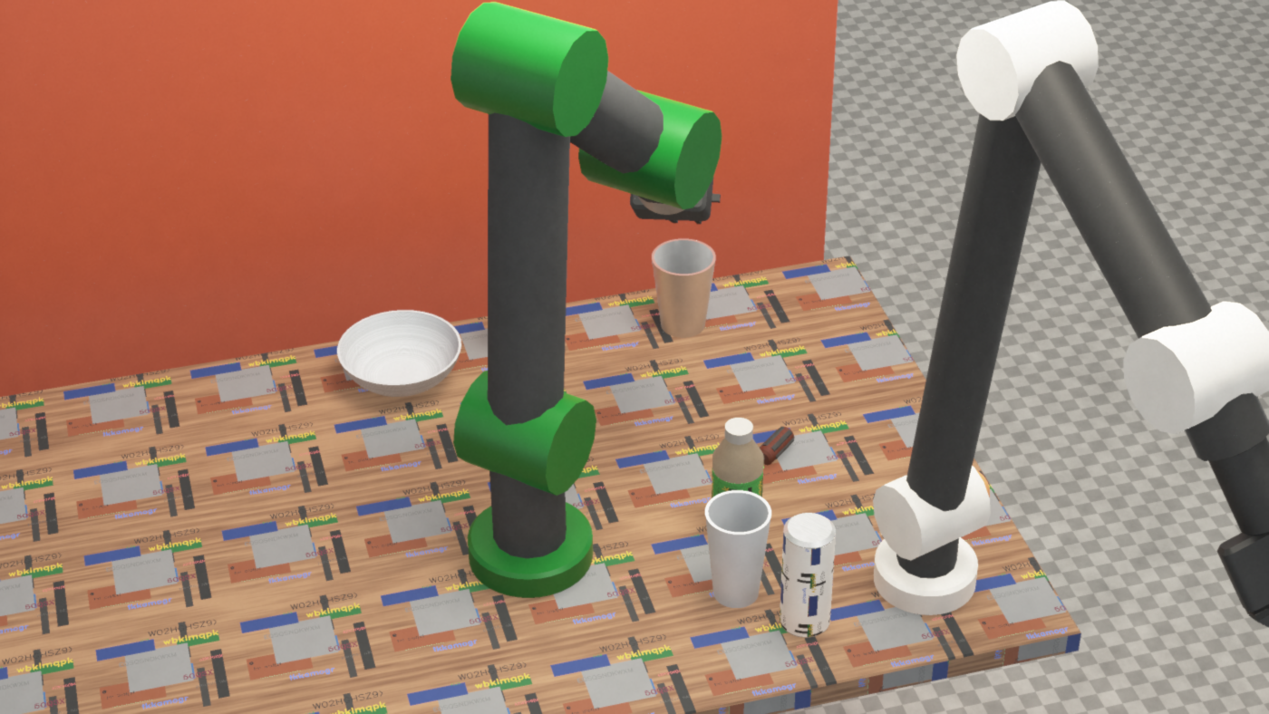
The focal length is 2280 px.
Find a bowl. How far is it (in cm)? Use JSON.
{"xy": [399, 352], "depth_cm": 277.2}
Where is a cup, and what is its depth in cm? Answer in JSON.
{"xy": [737, 545], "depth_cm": 235.9}
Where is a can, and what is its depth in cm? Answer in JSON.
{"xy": [807, 574], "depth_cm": 232.9}
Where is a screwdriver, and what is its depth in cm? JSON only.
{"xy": [777, 444], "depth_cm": 260.6}
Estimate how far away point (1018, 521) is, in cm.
372.1
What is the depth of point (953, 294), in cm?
216.3
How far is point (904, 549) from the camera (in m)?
2.377
